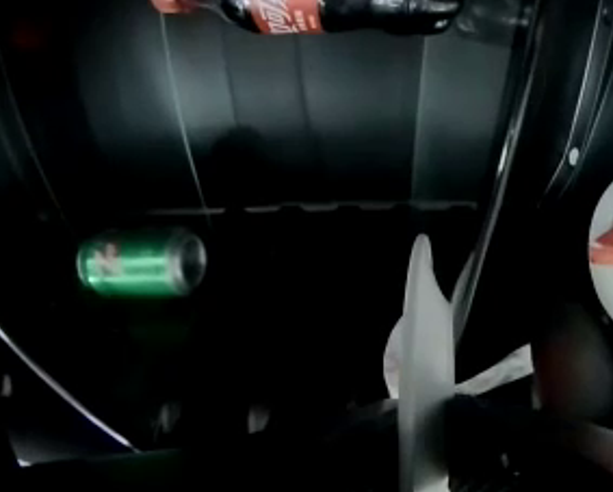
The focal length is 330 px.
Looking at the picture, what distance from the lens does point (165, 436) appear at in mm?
228

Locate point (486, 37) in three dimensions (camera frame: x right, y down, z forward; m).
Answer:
(0.084, -0.110, 0.134)

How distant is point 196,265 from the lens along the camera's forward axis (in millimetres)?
314

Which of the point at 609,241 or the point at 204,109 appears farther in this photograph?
the point at 204,109

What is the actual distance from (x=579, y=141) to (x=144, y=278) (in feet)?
1.486

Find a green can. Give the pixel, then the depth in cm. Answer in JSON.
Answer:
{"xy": [137, 261], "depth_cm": 29.6}

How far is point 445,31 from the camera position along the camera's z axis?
13.9cm

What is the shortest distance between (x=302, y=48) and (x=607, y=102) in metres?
0.302

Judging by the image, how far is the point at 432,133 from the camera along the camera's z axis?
11.30 inches

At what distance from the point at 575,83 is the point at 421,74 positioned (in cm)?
17.2

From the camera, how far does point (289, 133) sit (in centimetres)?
33.6

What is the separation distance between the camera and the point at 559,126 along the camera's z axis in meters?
0.268

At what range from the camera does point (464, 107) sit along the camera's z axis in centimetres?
26.3

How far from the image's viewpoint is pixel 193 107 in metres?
0.336

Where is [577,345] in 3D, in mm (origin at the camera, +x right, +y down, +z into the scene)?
(222, 91, 207)

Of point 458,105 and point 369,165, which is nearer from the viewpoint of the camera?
point 458,105

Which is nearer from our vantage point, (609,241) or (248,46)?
(609,241)

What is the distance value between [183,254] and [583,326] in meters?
0.363
